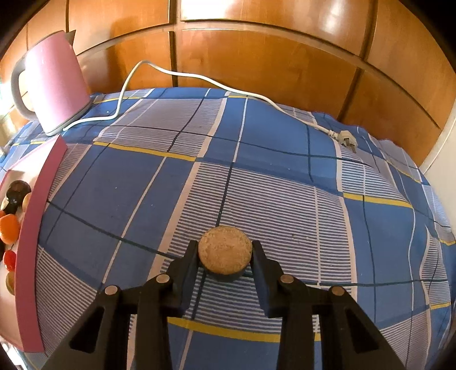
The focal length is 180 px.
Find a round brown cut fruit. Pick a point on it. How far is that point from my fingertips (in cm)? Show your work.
Where the fingertips would meet: pixel (225, 246), depth: about 12.9 cm
Round brown cut fruit: pixel (225, 253), depth: about 10.7 cm
Forward = object depth - fingertip depth = 10.7 - 12.9 = -2.2 cm
Right of the fingertips: about 0.0 cm
Down from the fingertips: about -0.2 cm
Distance = sqrt(forward^2 + right^2 + down^2) = sqrt((-2.2)^2 + 0.0^2 + (-0.2)^2) = 2.2 cm
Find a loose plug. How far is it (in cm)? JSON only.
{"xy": [346, 137], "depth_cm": 21.7}
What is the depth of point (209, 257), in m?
0.11
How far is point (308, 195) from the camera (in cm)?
17.0
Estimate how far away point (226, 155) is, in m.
0.20
